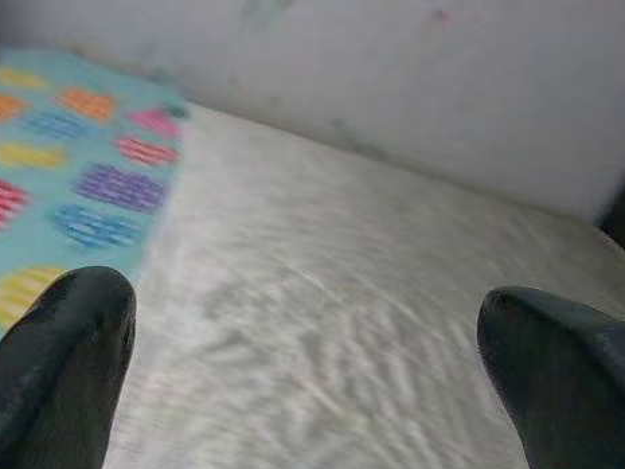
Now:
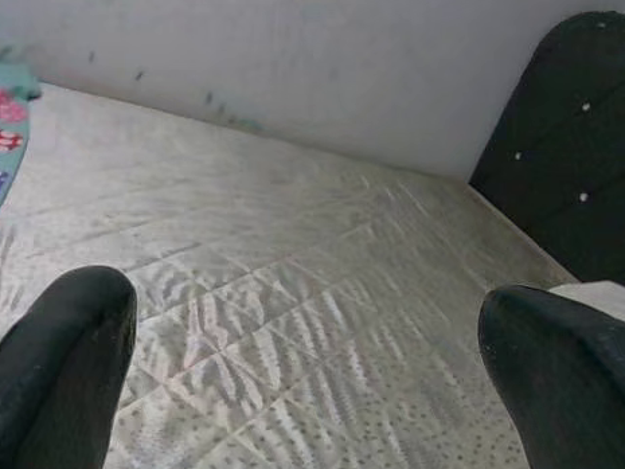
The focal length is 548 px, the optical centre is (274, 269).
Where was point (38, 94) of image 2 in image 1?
[188, 113]
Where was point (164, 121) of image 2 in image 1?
[296, 144]
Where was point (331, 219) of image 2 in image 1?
[455, 250]
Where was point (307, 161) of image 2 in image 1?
[430, 191]
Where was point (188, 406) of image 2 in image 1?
[328, 410]
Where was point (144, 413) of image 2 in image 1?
[290, 411]
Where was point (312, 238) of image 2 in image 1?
[437, 267]
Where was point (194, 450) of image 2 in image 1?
[334, 451]
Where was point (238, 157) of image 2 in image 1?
[365, 183]
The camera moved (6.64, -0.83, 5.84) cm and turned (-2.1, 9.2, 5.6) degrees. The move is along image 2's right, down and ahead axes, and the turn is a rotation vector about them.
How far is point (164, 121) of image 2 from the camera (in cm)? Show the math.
Match in image 1: (296, 144)
Lens distortion: small
Corrected for the turn = (296, 144) rotated by (2.1, -9.2, -5.6) degrees = (194, 124)
Disparity in x = 194 - 164 = 30 px
Pixels from centre = 194 - 274 = -80 px
Depth = (focal length * move right - pixels from centre * move ahead) / disparity = (548 * 6.64 - (-80) * 5.84) / 30 = (3638.72 - (-467.2)) / 30 = 4105.92 / 30 = 136.9 cm
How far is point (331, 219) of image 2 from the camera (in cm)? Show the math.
Match in image 1: (455, 250)
Lens distortion: small
Corrected for the turn = (455, 250) rotated by (2.1, -9.2, -5.6) degrees = (358, 218)
Disparity in x = 358 - 331 = 27 px
Pixels from centre = 358 - 274 = 84 px
Depth = (focal length * move right - pixels from centre * move ahead) / disparity = (548 * 6.64 - 84 * 5.84) / 27 = (3638.72 - 490.56) / 27 = 3148.16 / 27 = 116.6 cm
